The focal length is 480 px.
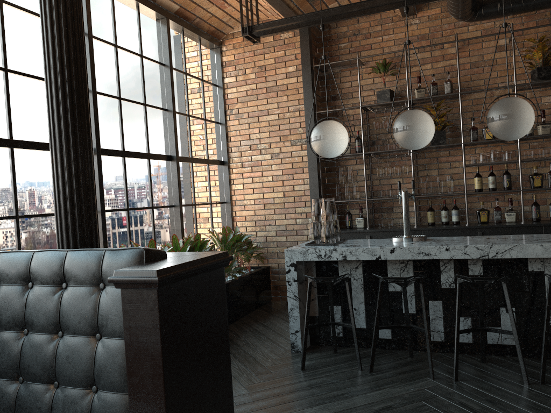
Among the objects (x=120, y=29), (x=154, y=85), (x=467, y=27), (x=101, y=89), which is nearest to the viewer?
(x=101, y=89)

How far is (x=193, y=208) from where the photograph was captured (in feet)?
18.8

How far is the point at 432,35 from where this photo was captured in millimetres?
5807

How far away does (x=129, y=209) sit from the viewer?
15.2 feet

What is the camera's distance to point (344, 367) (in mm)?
3716

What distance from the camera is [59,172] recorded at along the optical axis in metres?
2.31

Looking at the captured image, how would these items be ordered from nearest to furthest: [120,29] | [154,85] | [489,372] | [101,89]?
1. [489,372]
2. [101,89]
3. [120,29]
4. [154,85]

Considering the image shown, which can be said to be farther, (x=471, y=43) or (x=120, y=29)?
(x=471, y=43)

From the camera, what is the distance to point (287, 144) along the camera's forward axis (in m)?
6.15

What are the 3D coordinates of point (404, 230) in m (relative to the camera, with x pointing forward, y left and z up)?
(4.07, -1.10, -0.20)

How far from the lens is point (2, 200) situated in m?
3.40

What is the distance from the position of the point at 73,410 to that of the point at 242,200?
4855 millimetres

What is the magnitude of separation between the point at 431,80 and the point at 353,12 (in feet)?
5.96

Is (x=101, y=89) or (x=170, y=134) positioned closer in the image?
(x=101, y=89)

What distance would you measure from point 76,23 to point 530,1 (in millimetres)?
4470

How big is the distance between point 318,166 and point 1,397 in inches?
186

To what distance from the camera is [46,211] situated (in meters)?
3.74

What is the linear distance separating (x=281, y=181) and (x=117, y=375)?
4.72 meters

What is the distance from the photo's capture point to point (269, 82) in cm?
620

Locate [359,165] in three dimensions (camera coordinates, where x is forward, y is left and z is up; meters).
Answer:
(6.21, -1.10, 0.54)

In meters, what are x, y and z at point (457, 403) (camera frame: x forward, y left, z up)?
(2.97, -1.13, -1.22)

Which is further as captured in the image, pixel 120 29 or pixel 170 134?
pixel 170 134

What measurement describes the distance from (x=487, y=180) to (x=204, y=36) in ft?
12.8
